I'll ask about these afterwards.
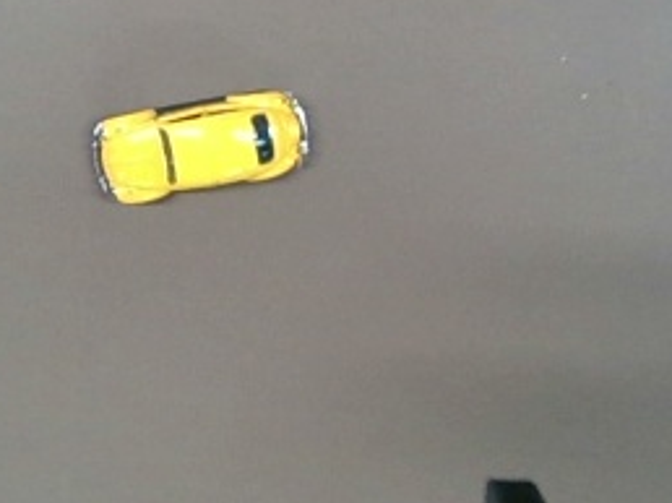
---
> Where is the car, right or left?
left
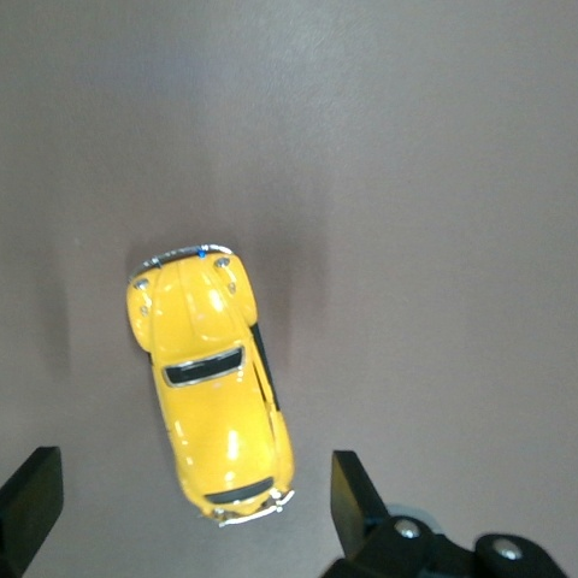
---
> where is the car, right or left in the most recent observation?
left
